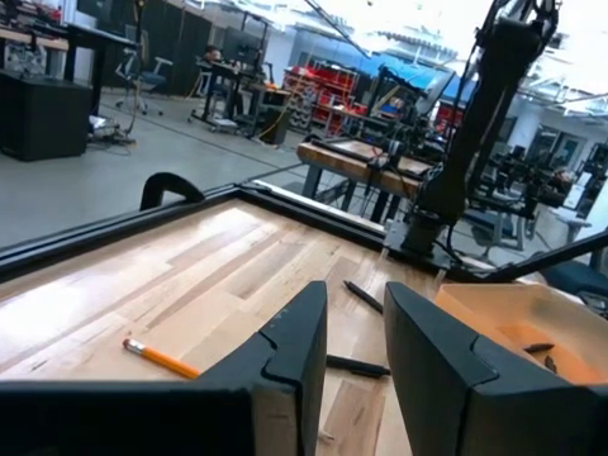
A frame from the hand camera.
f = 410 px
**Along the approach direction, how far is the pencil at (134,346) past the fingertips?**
That'd be 19.4 cm.

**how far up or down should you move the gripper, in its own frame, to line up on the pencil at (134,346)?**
Move 15.3 cm down.

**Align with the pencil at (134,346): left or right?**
Hmm, left.

